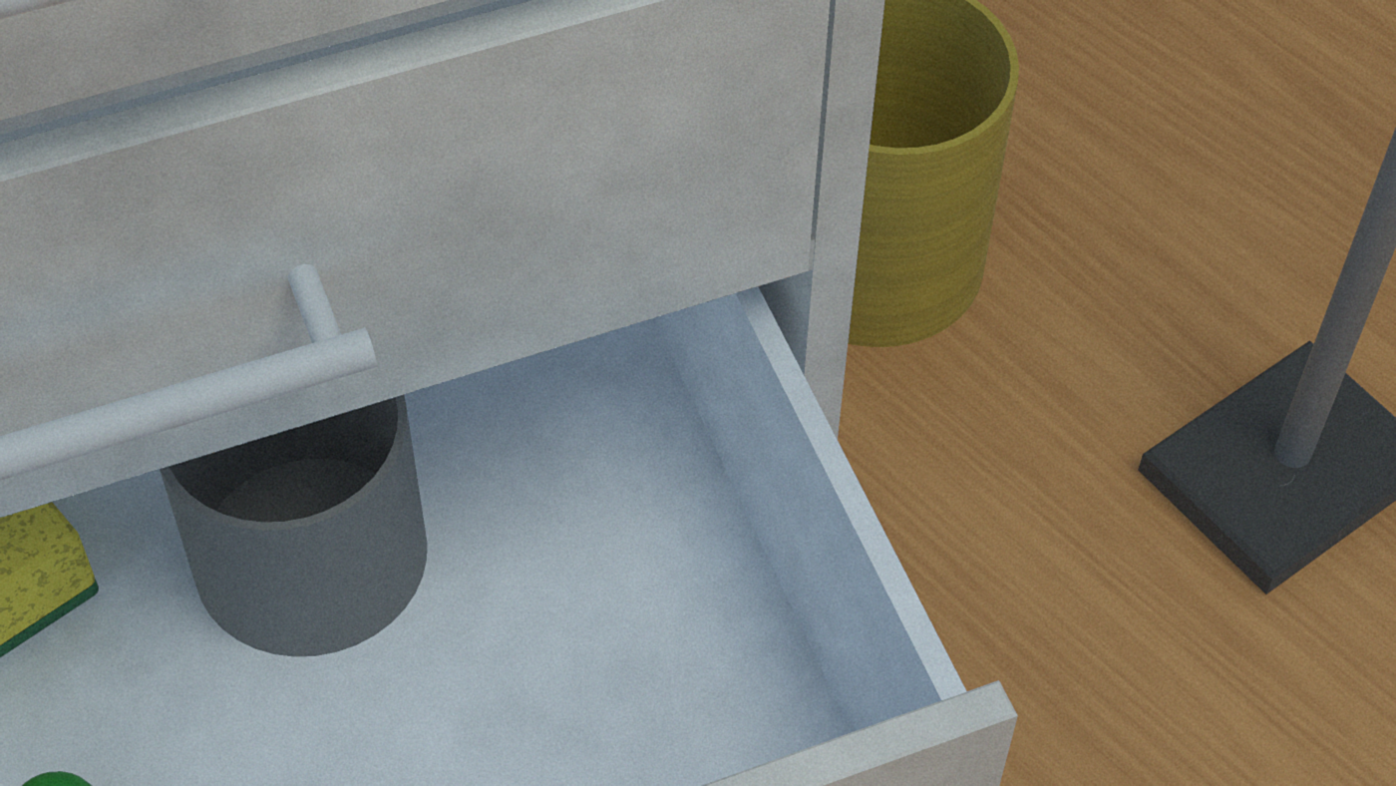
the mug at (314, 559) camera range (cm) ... 76.8
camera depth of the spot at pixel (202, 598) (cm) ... 82.2
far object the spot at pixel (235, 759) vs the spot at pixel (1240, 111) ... spot at pixel (1240, 111)
